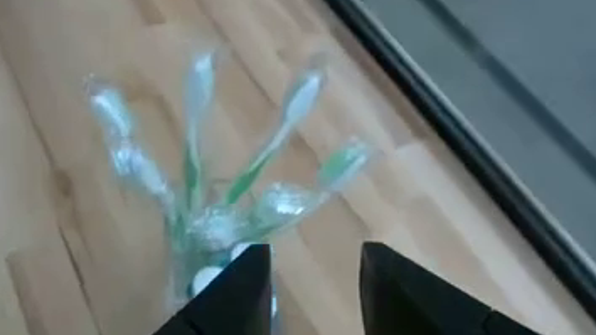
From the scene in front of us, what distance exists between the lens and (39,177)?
17.84 inches

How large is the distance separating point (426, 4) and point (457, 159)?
1.701 meters

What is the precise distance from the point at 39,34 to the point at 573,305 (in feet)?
1.839

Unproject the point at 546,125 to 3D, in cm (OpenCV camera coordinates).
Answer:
(79.9, -13.5, 180.4)

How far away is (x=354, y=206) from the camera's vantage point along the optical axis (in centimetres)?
49.0

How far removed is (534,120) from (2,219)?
172.1cm

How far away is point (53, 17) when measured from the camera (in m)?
0.565

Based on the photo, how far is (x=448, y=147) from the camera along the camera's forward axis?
21.57 inches

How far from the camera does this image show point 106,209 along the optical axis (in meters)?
0.447

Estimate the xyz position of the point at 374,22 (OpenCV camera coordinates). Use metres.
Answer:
(0.085, -0.161, 0.618)

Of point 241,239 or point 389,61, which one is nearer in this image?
point 241,239

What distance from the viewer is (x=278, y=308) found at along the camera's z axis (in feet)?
1.385

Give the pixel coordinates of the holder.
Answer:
(218, 218)

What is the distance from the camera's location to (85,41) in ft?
1.815

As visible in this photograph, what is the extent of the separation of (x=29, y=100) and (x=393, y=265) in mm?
487

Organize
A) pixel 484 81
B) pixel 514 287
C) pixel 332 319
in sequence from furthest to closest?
pixel 484 81
pixel 514 287
pixel 332 319

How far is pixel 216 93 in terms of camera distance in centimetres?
54.1

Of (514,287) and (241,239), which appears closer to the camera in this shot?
(241,239)
